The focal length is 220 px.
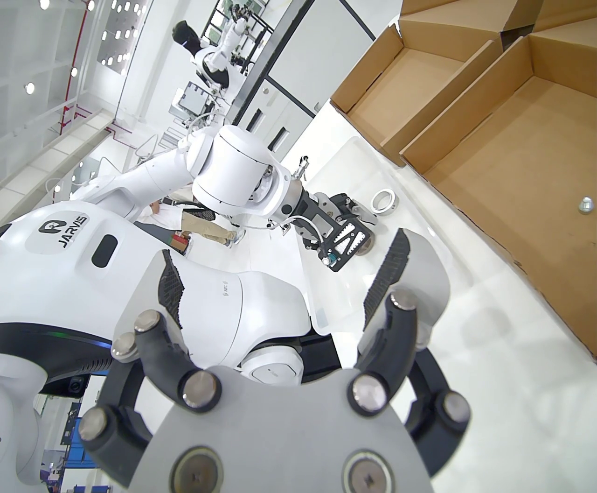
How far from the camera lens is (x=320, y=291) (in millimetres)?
369

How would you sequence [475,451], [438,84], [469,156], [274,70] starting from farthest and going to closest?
[274,70], [438,84], [469,156], [475,451]

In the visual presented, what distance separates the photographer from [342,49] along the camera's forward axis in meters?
0.84

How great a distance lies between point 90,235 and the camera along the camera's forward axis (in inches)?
13.42

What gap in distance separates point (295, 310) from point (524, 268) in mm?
430

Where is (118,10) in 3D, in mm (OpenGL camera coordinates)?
(-3402, 4677, -4057)

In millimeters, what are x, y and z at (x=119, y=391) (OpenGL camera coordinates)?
(-50, -46, -64)

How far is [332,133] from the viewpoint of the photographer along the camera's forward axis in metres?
0.64

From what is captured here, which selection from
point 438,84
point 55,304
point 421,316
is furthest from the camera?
point 438,84

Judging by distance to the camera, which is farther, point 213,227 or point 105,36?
point 105,36

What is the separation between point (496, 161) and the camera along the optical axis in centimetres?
28.1

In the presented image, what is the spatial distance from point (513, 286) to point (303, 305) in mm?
430

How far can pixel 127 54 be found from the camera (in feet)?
15.16

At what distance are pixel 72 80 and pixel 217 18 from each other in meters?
3.45

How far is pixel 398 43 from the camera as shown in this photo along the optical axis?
20.18 inches

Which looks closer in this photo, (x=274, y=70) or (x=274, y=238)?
(x=274, y=70)

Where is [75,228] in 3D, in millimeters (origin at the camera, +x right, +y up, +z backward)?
(-324, 16, -333)

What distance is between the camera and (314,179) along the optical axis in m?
0.45

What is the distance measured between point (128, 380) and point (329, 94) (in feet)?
3.65

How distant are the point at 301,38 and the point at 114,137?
682.6 centimetres

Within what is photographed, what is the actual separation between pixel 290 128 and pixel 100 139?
6.57 m

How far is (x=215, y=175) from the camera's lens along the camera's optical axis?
279 millimetres

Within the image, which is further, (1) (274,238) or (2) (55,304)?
(1) (274,238)
